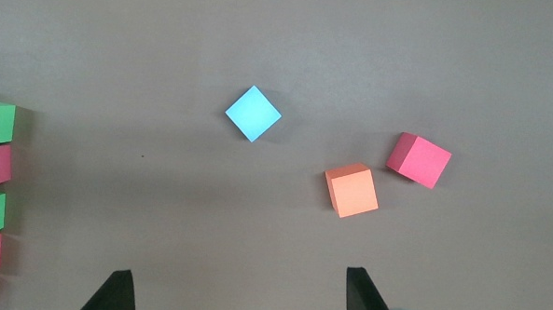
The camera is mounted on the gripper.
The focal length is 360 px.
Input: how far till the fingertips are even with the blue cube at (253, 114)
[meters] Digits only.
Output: 0.374
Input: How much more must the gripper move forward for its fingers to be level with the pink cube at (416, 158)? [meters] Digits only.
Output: 0.374
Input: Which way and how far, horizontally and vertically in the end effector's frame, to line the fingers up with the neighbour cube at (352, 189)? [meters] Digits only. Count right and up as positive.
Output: 0.146, -0.052
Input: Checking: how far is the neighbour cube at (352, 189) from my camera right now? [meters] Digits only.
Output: 0.540
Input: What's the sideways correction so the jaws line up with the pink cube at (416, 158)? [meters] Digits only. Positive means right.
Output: 0.242
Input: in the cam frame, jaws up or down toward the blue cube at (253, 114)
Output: up
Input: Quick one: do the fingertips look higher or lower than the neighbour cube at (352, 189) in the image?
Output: lower
